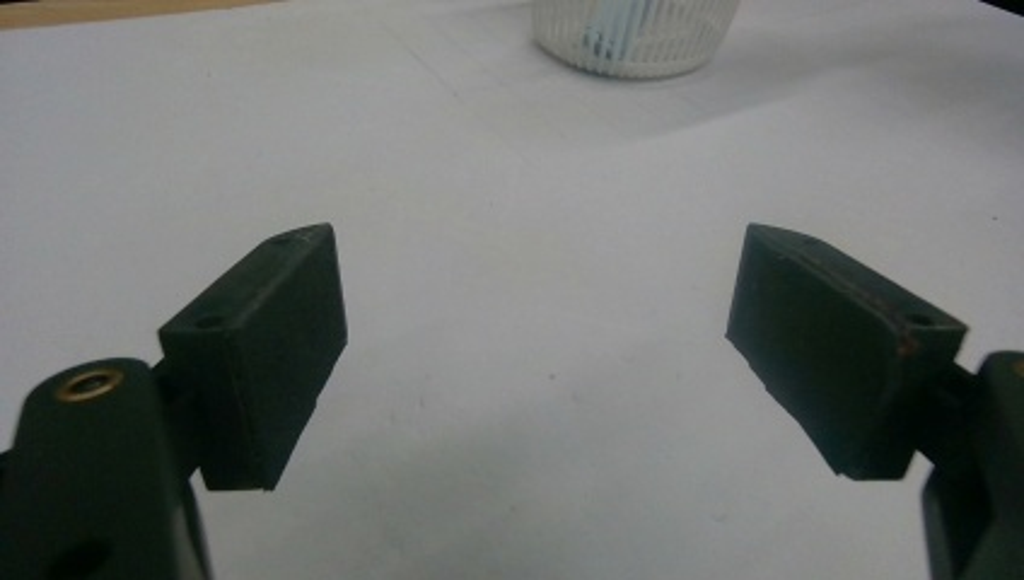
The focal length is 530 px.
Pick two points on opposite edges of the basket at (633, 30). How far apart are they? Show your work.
Physical span ≈ 11.7 cm
Opposite edges: (534, 39), (723, 39)
Apparent span = 723 - 534 = 189 px
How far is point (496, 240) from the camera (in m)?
0.211
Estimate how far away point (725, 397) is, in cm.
17.1
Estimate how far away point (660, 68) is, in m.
0.306
